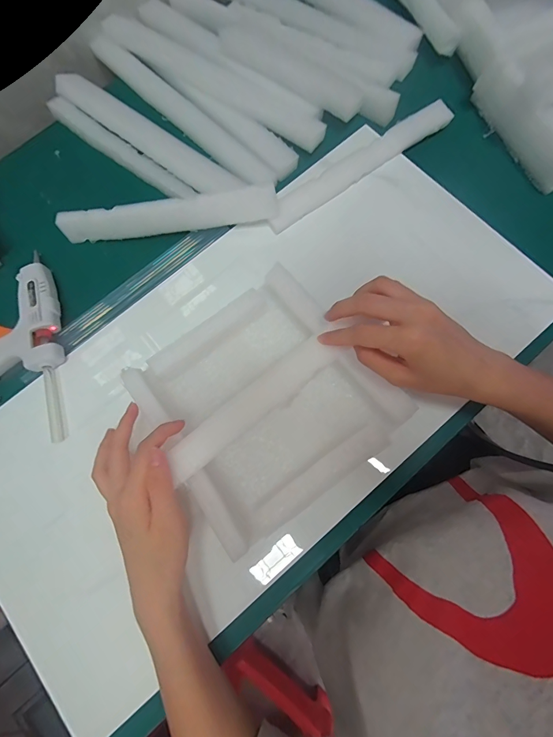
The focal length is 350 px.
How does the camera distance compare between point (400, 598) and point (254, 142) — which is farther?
point (254, 142)

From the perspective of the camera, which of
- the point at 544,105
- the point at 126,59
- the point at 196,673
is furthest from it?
the point at 126,59

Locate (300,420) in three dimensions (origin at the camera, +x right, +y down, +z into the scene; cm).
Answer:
(2.1, 4.6, 31.6)

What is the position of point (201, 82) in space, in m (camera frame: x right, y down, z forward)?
(-0.090, -0.344, 0.424)

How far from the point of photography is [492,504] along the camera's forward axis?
0.895 feet

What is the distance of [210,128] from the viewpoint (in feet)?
1.385

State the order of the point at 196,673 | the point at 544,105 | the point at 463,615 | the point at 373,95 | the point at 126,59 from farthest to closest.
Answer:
1. the point at 126,59
2. the point at 373,95
3. the point at 544,105
4. the point at 196,673
5. the point at 463,615

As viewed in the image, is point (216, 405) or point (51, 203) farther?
point (51, 203)

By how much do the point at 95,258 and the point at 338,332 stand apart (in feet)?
0.982

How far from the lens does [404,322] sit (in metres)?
0.241

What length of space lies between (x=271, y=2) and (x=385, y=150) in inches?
10.83

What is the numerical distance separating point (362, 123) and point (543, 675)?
0.504 metres

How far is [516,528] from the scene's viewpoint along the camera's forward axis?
22.6 centimetres

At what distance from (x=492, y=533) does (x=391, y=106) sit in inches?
17.62

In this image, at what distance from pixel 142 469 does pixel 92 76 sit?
53.9 centimetres

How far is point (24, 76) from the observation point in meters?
0.451

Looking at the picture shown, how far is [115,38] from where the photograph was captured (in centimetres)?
44.7

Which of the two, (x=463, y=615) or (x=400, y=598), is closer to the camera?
(x=463, y=615)

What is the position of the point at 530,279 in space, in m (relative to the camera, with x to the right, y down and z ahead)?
(0.255, -0.089, 0.354)

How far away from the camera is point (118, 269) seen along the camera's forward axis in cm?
39.8

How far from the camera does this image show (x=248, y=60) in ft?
1.376

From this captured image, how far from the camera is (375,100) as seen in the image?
1.332 feet

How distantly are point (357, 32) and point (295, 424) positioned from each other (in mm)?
487
